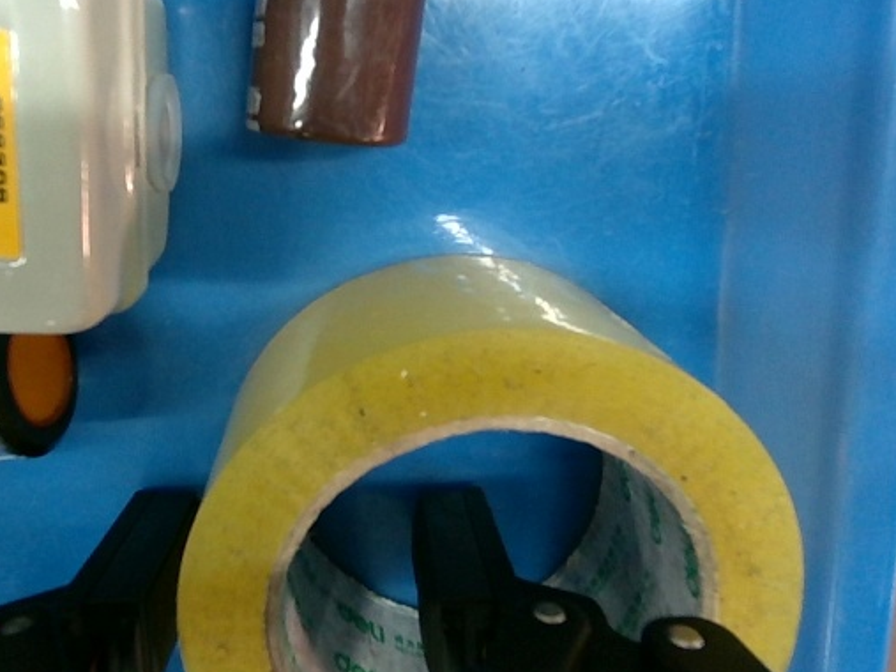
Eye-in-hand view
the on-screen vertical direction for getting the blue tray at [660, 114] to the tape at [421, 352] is down
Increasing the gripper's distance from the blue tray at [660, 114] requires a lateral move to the left.
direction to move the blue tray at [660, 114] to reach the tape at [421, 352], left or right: left
